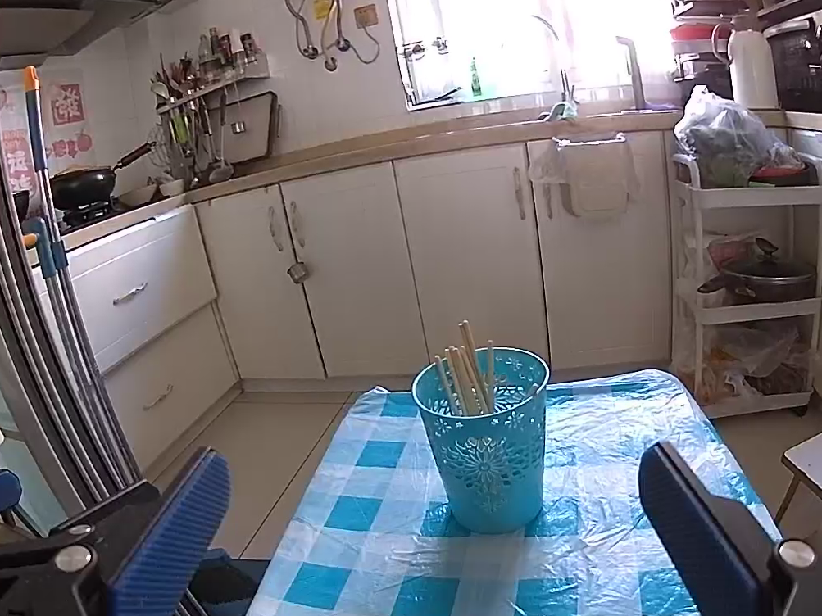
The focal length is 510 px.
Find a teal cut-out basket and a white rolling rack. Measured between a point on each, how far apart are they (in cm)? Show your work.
Teal cut-out basket: pixel (492, 455), depth ≈ 43.3 cm
White rolling rack: pixel (692, 197), depth ≈ 99.8 cm
Gap in the image plane ≈ 64.7 cm
Depth gap = 99.8 - 43.3 = 56.5 cm
Straight-line distance = sqrt(gap in the image plane^2 + depth gap^2) = sqrt(64.7^2 + 56.5^2) = 85.9 cm
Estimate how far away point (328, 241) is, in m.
1.479
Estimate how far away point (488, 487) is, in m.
0.450
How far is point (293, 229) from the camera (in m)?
1.487
